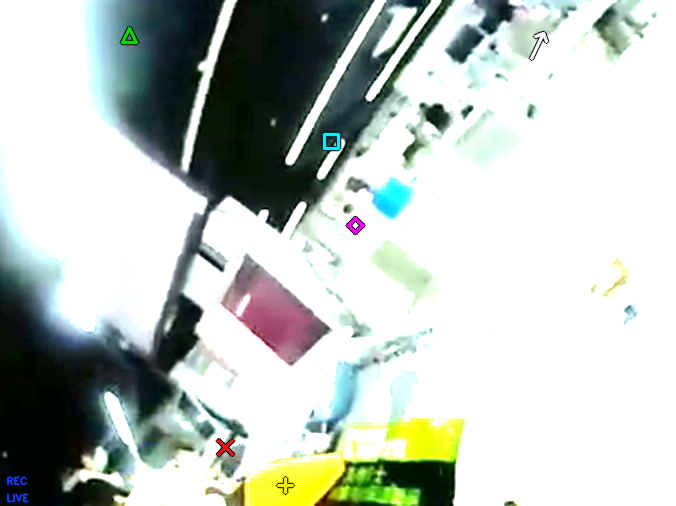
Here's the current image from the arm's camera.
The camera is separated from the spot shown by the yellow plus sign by 0.17 metres.
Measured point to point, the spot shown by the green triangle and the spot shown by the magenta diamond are 2.32 metres apart.
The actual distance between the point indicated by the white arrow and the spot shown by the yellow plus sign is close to 4.45 metres.
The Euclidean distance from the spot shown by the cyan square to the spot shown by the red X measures 4.26 metres.
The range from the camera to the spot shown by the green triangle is 2.22 metres.
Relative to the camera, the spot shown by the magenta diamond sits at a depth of 3.57 metres.
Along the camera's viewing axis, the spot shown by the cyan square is 5.09 metres out.
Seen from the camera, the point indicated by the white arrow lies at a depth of 3.40 metres.
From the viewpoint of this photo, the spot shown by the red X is 1.39 metres away.
